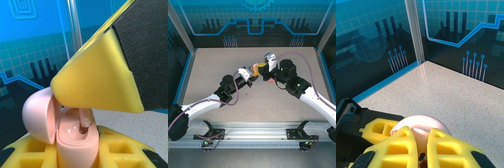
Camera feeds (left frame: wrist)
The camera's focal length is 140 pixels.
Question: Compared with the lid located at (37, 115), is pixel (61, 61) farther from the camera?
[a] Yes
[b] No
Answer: [a]

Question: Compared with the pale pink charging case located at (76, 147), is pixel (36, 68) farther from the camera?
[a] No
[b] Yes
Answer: [b]

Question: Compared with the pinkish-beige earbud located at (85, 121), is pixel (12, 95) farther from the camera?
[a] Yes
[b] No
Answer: [a]

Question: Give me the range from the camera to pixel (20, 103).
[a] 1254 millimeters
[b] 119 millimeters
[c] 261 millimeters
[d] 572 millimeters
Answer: [d]

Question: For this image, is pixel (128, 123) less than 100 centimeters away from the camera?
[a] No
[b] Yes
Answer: [b]

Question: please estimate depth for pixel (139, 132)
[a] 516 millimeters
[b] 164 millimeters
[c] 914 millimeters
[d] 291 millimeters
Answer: [a]

